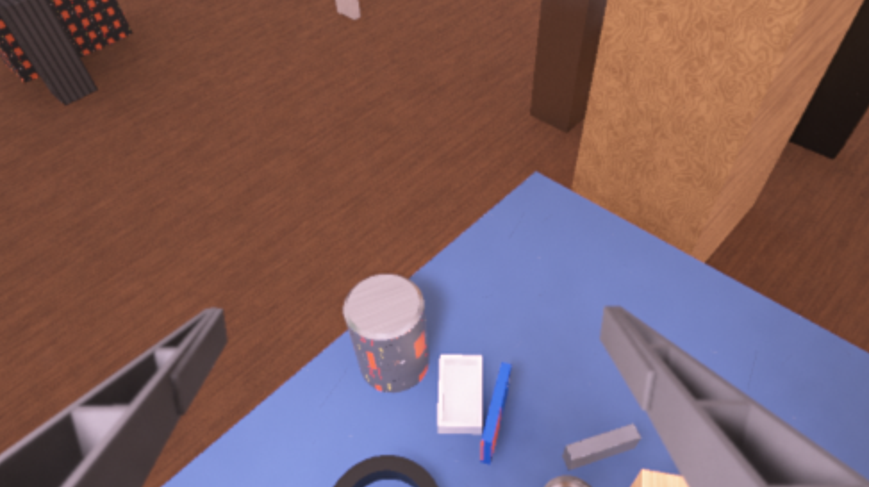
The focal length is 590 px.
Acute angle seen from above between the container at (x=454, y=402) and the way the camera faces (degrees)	5
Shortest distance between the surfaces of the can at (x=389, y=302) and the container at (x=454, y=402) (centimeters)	1.2
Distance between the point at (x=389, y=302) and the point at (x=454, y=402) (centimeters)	12.9
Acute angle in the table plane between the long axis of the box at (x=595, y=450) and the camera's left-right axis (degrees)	17
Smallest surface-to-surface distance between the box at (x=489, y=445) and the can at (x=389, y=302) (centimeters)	7.5
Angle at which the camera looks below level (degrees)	49
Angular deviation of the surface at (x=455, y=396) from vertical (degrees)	90
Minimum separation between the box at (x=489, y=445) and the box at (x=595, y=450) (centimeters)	6.2
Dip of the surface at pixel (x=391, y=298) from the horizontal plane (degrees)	0
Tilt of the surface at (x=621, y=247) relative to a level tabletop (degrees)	0
